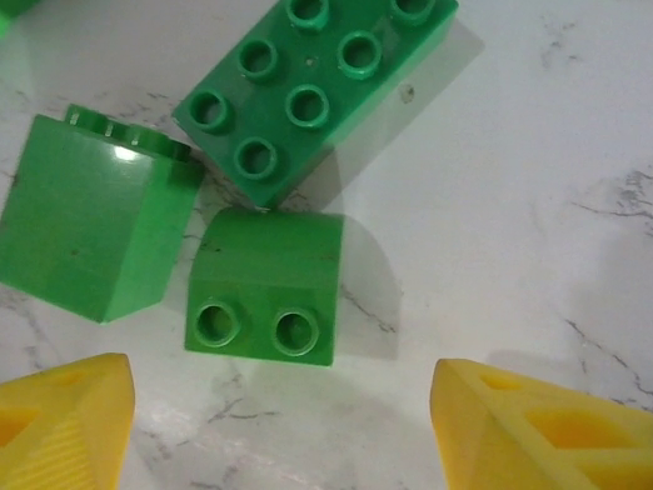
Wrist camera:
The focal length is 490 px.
Q1. A curtain drawn across the picture starting from the left side would cover which first, the tall block at (93, 215) or the small curved brick at (267, 284)?
A1. The tall block

Q2. From the camera's view, to catch the tall block at (93, 215) before it topples sideways into the two-by-four brick at (318, 59), put the support on its left or right side?
A2. Right

Q3. Turn the image a quarter turn counterclockwise. Which of the tall block at (93, 215) or the two-by-four brick at (318, 59) would then be further left?
A3. The two-by-four brick

